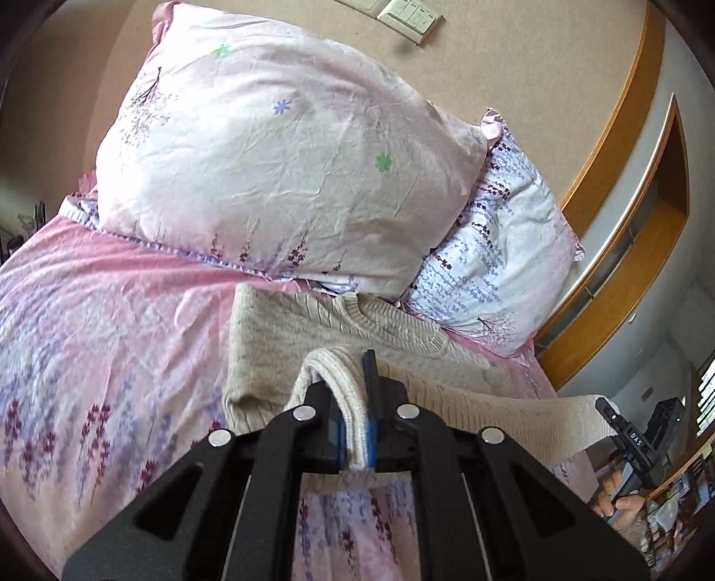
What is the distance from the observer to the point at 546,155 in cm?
44.7

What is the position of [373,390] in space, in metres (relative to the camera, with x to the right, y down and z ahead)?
(0.006, 0.034, 0.092)

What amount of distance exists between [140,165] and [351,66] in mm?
270

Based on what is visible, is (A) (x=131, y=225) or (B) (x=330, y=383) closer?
(B) (x=330, y=383)

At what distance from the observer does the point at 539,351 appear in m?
1.635

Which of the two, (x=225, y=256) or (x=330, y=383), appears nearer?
(x=330, y=383)

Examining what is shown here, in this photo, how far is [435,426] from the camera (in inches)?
2.81

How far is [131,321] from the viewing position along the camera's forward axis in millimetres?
205

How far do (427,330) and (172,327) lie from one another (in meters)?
0.400

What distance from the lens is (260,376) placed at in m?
0.227

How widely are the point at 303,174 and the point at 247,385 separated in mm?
220

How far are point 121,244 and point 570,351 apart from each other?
2.171 metres

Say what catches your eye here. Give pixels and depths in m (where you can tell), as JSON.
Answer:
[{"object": "pillows", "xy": [277, 157], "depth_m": 0.258}, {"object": "pink floral bedspread", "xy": [112, 313]}, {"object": "cream knit sweater", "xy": [286, 340], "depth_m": 0.284}]

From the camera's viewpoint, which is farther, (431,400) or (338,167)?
(338,167)

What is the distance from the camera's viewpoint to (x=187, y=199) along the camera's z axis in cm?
24.8

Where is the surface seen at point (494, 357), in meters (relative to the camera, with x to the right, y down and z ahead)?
(0.318, 0.151, 0.562)

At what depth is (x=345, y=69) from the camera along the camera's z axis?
0.781 feet

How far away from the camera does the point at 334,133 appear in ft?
0.871
